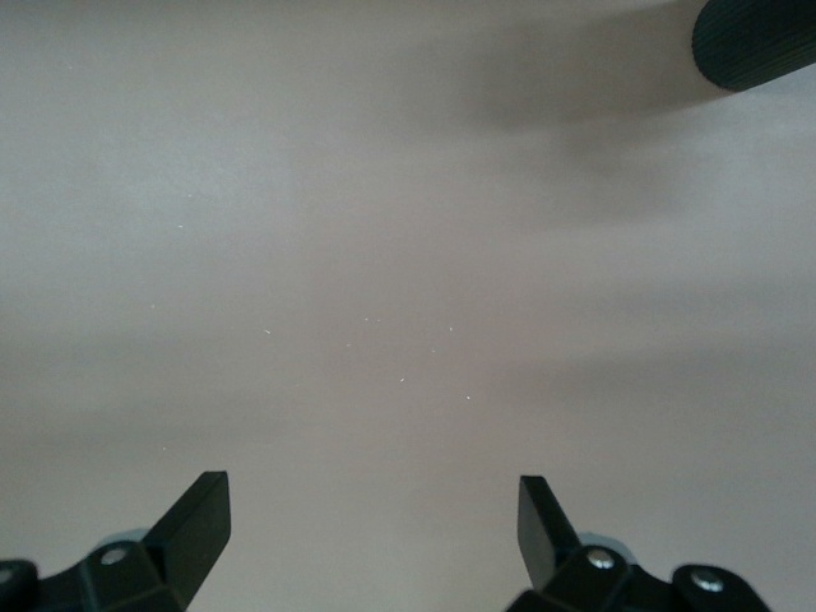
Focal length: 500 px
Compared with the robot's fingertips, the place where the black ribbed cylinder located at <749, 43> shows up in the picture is higher.
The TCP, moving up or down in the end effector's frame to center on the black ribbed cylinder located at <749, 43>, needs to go 24 cm up.
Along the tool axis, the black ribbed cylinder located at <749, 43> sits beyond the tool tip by 25 cm.
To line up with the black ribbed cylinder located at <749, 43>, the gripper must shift right.
